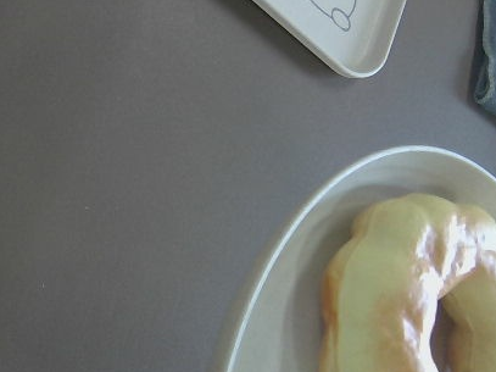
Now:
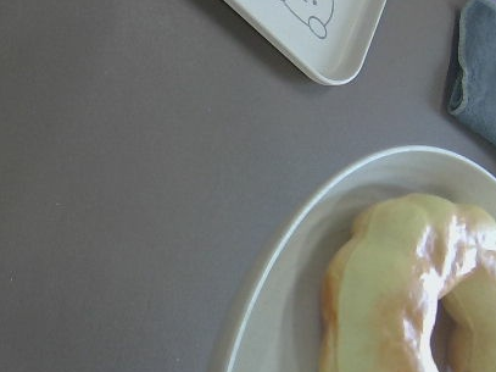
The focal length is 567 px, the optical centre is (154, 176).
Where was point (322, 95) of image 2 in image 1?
[347, 88]
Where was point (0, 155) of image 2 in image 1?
[29, 160]
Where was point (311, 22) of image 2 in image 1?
[334, 14]
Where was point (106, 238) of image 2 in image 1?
[136, 240]
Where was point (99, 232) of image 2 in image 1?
[129, 234]
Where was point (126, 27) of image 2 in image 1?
[149, 26]
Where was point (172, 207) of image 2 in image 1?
[201, 207]
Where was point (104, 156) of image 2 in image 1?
[131, 158]
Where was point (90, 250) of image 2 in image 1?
[121, 253]
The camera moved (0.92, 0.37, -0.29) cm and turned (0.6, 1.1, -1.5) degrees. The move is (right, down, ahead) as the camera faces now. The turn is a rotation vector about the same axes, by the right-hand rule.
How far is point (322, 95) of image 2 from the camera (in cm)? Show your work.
Match in image 1: (347, 88)
Lens distortion: small
Corrected for the turn = (347, 88) rotated by (-0.6, -1.1, 1.5) degrees = (337, 100)
Shift in x = 337 − 322 = 15 px
Pixels from centre = 337 − 154 = 183 px
Depth = (focal length × move right − pixels from centre × move ahead) ÷ shift = (567 × 0.92 − 183 × (-0.29)) ÷ 15 = (521.64 − (-53.07)) ÷ 15 = 574.71 ÷ 15 = 38.3 cm
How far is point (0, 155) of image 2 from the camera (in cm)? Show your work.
Match in image 1: (29, 160)
Lens distortion: small
Corrected for the turn = (29, 160) rotated by (-0.6, -1.1, 1.5) degrees = (18, 162)
Shift in x = 18 − 0 = 18 px
Pixels from centre = 18 − 154 = -136 px
Depth = (focal length × move right − pixels from centre × move ahead) ÷ shift = (567 × 0.92 − (-136) × (-0.29)) ÷ 18 = (521.64 − 39.44) ÷ 18 = 482.2 ÷ 18 = 26.8 cm
